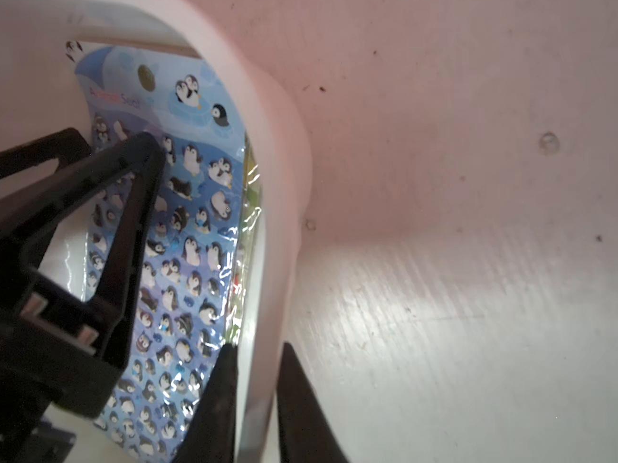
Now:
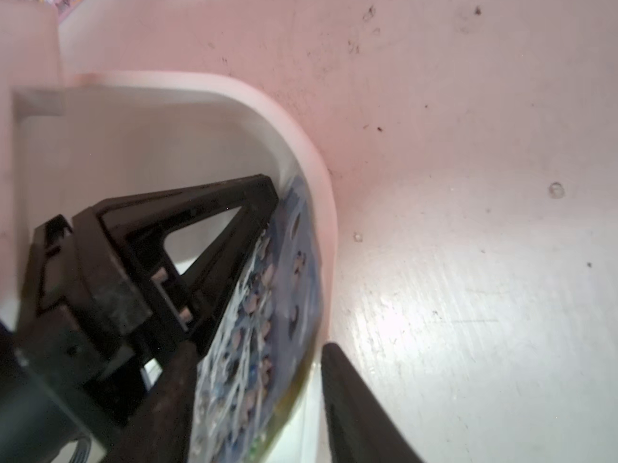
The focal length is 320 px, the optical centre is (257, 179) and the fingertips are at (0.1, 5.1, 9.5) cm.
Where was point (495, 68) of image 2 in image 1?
out of view
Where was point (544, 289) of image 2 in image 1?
[541, 273]
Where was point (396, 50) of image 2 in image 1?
out of view
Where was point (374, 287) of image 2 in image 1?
[334, 283]
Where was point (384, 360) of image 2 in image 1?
[354, 368]
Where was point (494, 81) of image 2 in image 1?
[457, 7]
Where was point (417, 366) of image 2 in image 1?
[392, 374]
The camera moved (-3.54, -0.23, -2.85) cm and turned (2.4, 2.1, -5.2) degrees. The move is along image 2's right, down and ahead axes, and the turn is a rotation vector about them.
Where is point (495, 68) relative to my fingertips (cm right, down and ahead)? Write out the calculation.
Same point in image 1: out of view, so can't triangulate
Depth by eye ≈ 13.2 cm
Right of the camera ≈ 9.9 cm
Down from the camera ≈ -4.3 cm
From the fingertips = (right, down, depth) − fingertips = (9.9, -4.3, 13.2) − (0.1, 5.1, 9.5) = (9.8, -9.4, 3.7) cm
Is that point where the fingertips would close? no
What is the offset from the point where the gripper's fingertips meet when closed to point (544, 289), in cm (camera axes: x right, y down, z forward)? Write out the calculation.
Same point in image 1: (541, 273)
Lens distortion: small
Corrected for the turn = (541, 273) rotated by (-2.4, -2.1, 5.2) degrees = (515, 309)
Parallax in x = 515 − 544 = -29 px
Pixels from centre = 515 − 257 = 258 px
Depth = (focal length × move right − pixels from centre × move ahead) ÷ parallax = (320 × (-3.54) − 258 × (-2.85)) ÷ (-29) = (-1132.8 − (-735.3)) ÷ (-29) = -397.5 ÷ (-29) = 13.7 cm
Right of the camera ≈ 12.4 cm
Down from the camera ≈ 4.4 cm
From the fingertips = (right, down, depth) − fingertips = (12.4, 4.4, 13.7) − (0.1, 5.1, 9.5) = (12.3, -0.7, 4.2) cm
Is that point where the fingertips would close? no
